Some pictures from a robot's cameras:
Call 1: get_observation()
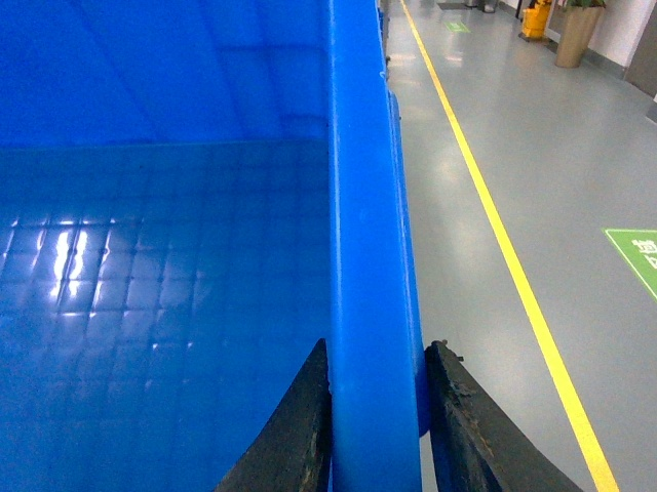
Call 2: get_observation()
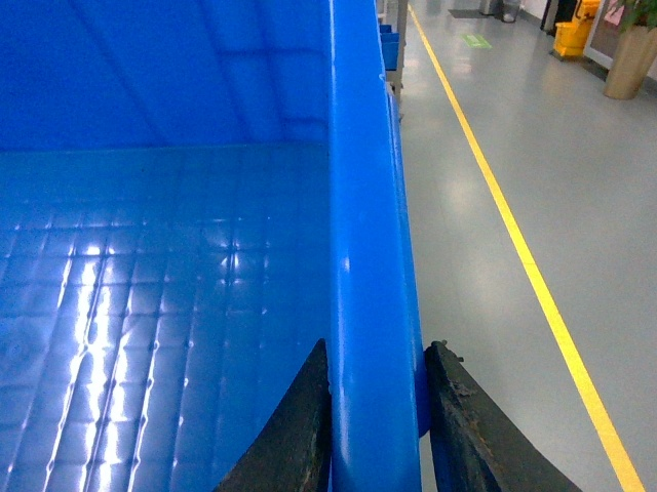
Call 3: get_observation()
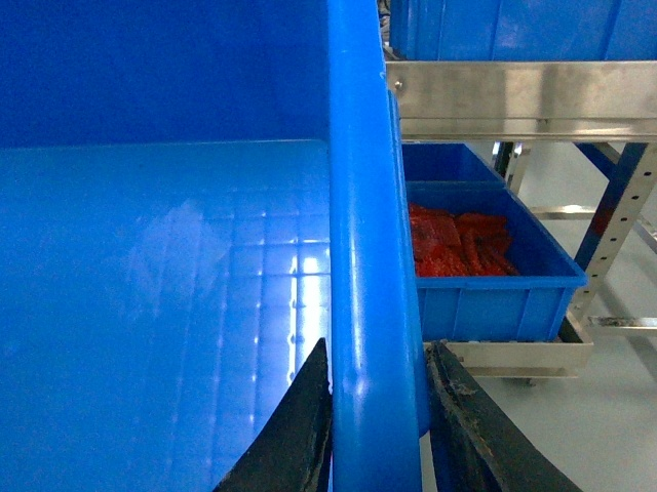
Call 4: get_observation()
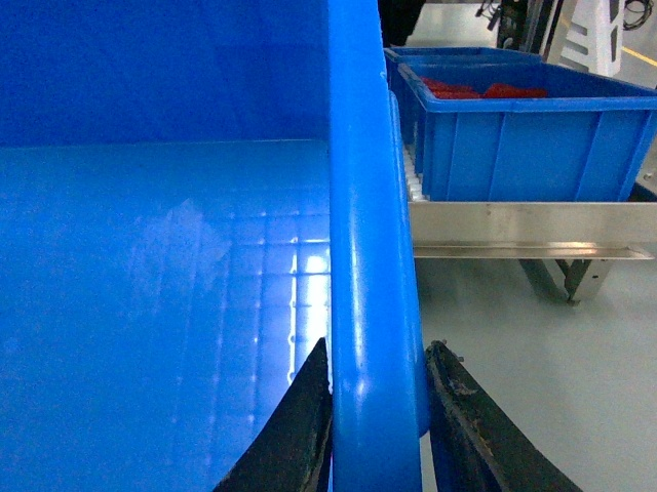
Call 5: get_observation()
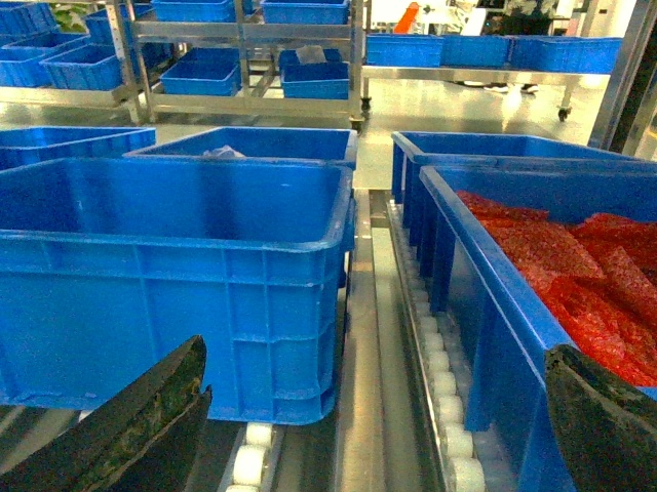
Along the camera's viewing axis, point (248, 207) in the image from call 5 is 61.5 centimeters out.
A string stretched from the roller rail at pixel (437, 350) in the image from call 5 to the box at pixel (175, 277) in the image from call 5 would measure 30.6 centimeters.
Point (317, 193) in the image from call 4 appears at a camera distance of 28.6 centimeters.
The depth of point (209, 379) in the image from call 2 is 22.9 centimeters.
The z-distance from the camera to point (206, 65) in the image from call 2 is 23.2 centimeters.
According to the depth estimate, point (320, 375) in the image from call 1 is 8.0 centimeters from the camera.
